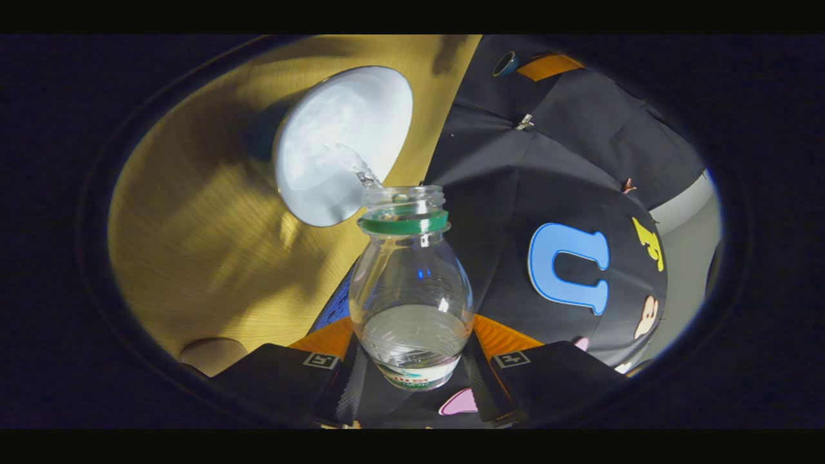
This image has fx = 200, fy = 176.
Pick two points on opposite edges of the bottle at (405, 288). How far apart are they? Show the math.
Physical size ≈ 6.1 cm
Edge pixels: (349, 291), (470, 286)
Size in the image = √((470 − 349)² + (291 − 286)²) = 121 px
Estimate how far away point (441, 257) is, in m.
0.089
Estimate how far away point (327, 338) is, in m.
0.094
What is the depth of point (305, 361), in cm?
6.2
